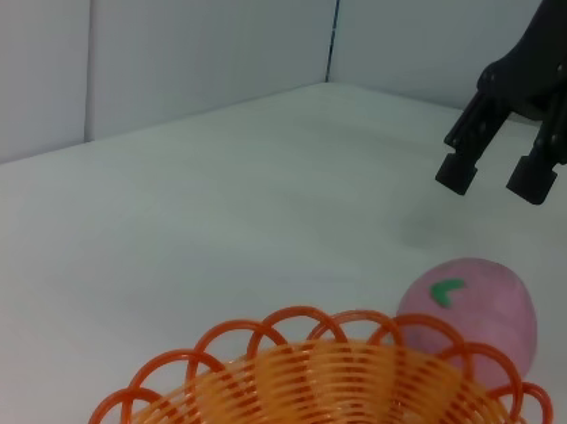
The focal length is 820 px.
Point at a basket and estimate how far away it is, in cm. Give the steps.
Pixel: (337, 408)
Edge pixels: (111, 395), (545, 395)
Apparent size = 545 - 111 = 434 px
Physical size ≈ 16.2 cm
Depth = focal length × physical size / apparent size = 820 × 16.2 / 434 = 30.6 cm
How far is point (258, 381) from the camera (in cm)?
32.0
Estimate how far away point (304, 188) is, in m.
0.589
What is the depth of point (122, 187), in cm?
55.1
